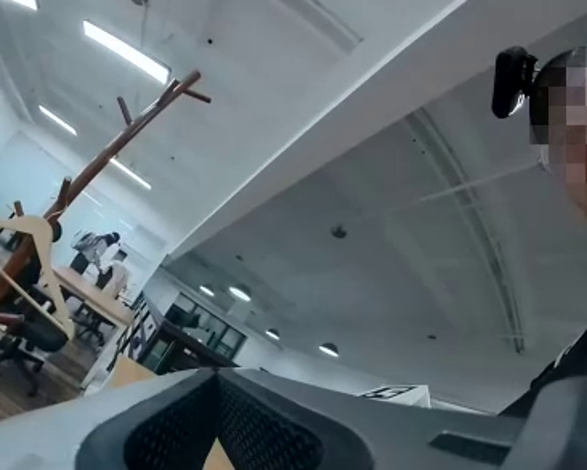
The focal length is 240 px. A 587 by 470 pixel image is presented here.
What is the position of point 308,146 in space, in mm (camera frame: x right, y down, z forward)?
(94, -466, 1304)

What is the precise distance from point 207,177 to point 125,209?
6.954 ft

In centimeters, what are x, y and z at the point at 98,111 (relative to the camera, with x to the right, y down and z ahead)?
(-382.2, -275.8, 368.2)

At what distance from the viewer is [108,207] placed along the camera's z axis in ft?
14.110

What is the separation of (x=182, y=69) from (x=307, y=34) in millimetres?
1725

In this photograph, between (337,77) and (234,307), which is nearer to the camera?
(337,77)

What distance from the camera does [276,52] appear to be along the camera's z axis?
89.07 inches

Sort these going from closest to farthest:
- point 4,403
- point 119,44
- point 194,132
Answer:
1. point 4,403
2. point 119,44
3. point 194,132

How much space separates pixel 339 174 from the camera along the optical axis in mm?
2910

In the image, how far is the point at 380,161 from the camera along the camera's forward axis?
256.6cm

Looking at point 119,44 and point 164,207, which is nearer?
point 119,44

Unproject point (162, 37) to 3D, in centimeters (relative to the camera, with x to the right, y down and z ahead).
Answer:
(-139.7, -253.0, 226.9)

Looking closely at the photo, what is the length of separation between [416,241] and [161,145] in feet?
15.089

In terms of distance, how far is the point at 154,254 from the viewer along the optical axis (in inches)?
188.07

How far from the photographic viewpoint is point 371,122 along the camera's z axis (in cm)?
106.0

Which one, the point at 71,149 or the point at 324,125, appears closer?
the point at 324,125

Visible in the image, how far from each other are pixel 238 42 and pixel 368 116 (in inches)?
84.30

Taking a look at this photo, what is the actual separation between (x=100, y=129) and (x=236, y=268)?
491.7 centimetres

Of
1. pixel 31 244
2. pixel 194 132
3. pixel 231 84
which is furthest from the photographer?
pixel 194 132

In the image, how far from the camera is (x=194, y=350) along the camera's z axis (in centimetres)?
131.3

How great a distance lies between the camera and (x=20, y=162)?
3.057 metres

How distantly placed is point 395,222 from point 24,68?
24.143 feet

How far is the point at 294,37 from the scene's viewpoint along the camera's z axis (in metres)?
2.084
